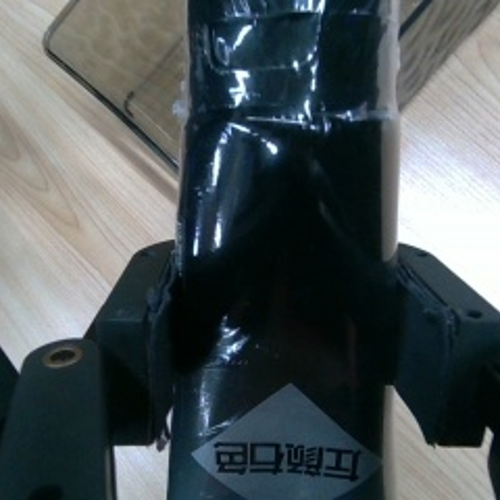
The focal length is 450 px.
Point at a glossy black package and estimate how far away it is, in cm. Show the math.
Location: (286, 338)
Edge pixels: (177, 248), (393, 251)
Span in pixels = √((393 − 177)² + (251 − 248)²) = 216 px
Physical span ≈ 3.9 cm
Depth = focal length × physical span ÷ span in pixels = 450 × 3.9 ÷ 216 = 8.1 cm
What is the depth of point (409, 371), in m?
0.082
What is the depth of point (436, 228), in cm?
23.3
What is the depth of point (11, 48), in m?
0.355
